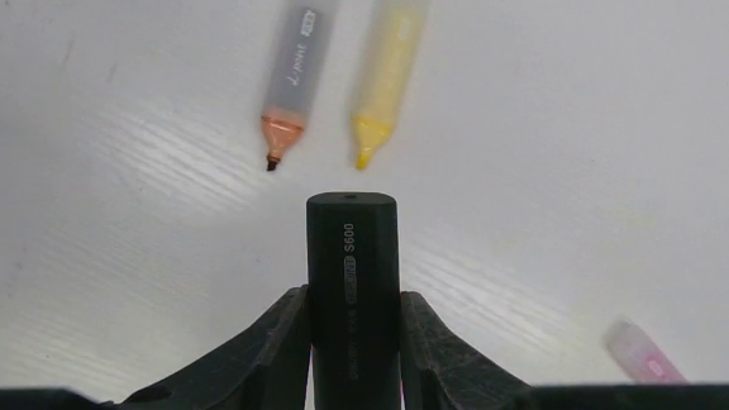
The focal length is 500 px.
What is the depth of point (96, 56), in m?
0.245
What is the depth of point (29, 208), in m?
0.240
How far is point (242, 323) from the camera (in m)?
0.267
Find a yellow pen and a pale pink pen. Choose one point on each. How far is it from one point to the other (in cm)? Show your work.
Yellow pen: at (404, 0), depth ≈ 28.3 cm
Pale pink pen: at (629, 344), depth ≈ 33.0 cm
Difference in the image plane ≈ 25.8 cm
Depth difference = 33.0 − 28.3 = 4.7 cm
Total distance = √(difference in the image plane² + depth difference²) = √(25.8² + 4.7²) = 26.2 cm
